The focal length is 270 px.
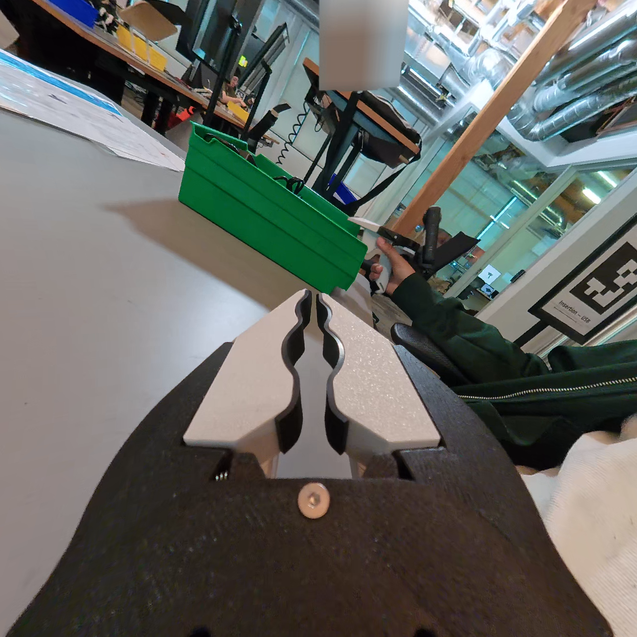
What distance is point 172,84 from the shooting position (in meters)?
2.03

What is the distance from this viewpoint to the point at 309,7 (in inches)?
188.68

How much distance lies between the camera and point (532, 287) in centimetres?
252.0

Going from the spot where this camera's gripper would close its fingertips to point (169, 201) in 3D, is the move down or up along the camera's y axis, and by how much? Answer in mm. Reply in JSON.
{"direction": "up", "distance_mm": 149}

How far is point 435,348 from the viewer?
1.477 feet

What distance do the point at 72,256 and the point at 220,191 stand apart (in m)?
0.22

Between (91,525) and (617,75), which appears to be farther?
(617,75)

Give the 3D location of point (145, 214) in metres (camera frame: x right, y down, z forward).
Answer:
(-0.200, -0.120, 0.308)

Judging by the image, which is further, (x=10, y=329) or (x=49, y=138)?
(x=49, y=138)

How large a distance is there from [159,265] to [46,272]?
0.08 m

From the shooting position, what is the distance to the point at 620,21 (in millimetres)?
1616

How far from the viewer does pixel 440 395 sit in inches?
3.00

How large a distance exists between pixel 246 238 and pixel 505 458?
1.313ft

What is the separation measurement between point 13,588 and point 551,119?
14.728ft

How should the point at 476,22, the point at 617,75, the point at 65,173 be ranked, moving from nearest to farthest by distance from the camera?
the point at 65,173, the point at 617,75, the point at 476,22

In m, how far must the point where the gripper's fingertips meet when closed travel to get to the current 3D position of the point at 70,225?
0.23

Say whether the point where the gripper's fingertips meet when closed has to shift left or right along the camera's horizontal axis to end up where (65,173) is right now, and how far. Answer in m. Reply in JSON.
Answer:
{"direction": "left", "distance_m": 0.265}

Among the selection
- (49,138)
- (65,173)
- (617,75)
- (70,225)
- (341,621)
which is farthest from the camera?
(617,75)

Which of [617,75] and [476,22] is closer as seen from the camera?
[617,75]

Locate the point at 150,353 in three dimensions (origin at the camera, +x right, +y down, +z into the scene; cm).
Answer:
(-11.2, 2.3, 17.7)

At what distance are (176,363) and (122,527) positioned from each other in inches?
5.76

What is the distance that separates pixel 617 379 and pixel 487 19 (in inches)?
177.44

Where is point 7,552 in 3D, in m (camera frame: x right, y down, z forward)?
(-0.105, 0.079, 0.090)

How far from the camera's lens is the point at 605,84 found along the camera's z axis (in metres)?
2.35

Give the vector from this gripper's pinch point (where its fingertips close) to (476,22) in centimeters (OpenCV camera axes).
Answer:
(182.2, -339.5, 292.8)

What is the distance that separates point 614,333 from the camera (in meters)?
1.40

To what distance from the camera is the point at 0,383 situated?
0.402 ft
